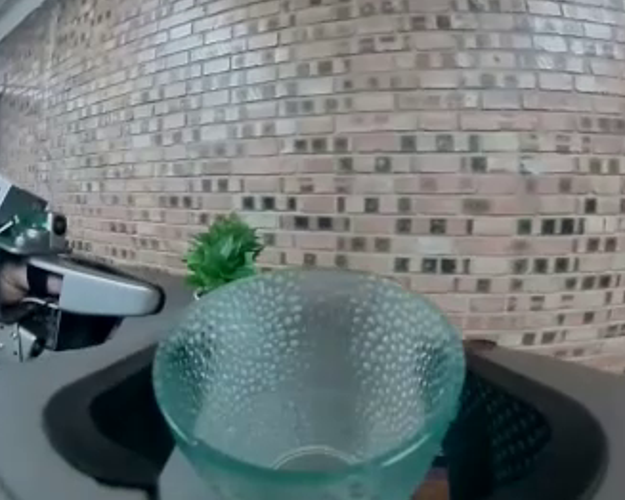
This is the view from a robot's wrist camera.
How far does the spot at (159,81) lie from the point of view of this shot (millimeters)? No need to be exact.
915 millimetres
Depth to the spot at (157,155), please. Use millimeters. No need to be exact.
997 millimetres
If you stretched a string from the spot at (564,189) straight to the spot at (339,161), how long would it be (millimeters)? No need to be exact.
683 millimetres
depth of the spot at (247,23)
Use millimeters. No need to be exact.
773 millimetres
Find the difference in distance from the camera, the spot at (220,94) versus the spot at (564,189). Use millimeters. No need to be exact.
193 millimetres
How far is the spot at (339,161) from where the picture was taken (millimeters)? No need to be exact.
825 millimetres
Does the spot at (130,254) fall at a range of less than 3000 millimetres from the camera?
Yes
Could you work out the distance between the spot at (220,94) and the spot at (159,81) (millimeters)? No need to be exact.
310 millimetres
